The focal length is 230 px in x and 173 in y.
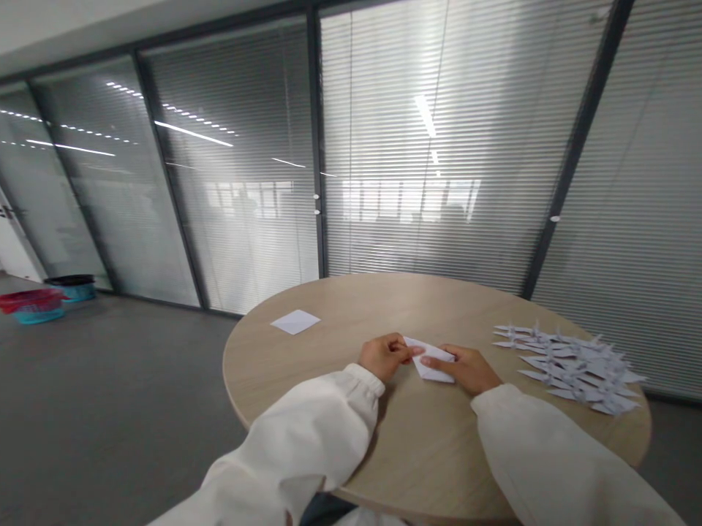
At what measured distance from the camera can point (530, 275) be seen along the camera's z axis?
106.4 cm

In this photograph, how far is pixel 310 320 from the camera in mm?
598

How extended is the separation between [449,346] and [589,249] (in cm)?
106.8

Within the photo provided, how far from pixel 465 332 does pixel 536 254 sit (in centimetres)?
80.5

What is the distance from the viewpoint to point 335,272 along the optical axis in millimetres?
1439

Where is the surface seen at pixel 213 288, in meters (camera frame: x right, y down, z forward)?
(-1.205, 0.296, 2.166)

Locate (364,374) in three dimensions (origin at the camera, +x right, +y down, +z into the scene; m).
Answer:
(0.019, 0.201, 0.315)

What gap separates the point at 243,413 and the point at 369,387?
19.3 centimetres

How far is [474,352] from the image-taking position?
1.118 ft

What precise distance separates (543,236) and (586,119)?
567mm

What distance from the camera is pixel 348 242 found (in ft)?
4.490

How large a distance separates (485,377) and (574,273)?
1.056 m

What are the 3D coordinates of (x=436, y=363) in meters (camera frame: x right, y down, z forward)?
(0.132, 0.204, 0.348)

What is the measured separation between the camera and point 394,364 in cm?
34.1

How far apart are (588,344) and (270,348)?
0.660 m

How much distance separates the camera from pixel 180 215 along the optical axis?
5.935ft

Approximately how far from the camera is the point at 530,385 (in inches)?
14.19

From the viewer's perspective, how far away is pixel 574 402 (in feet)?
1.063
